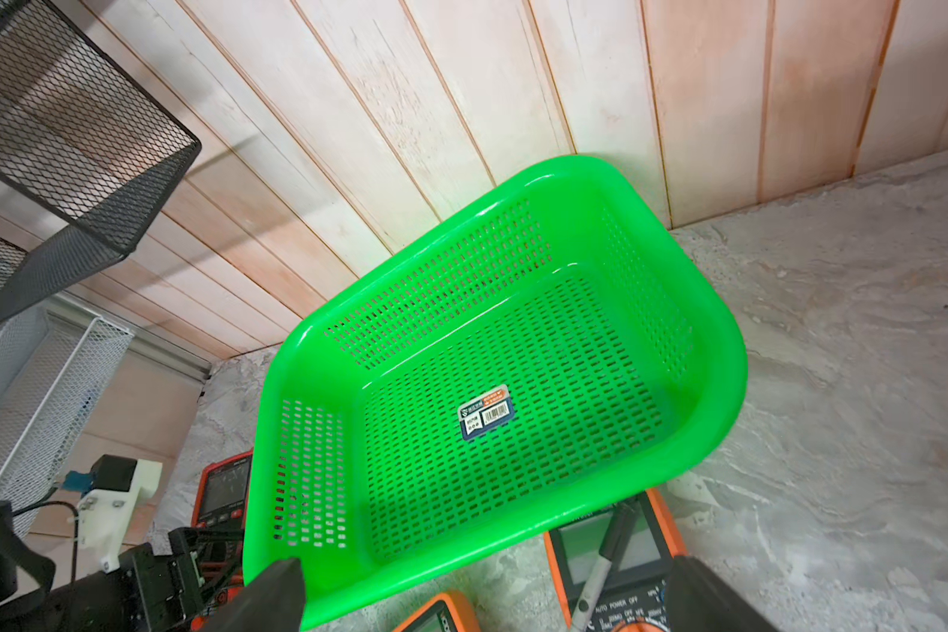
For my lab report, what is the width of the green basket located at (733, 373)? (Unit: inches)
About 14.6 inches, judging by the image.
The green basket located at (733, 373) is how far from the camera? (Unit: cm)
The camera is 21.1 centimeters from the green basket located at (733, 373).
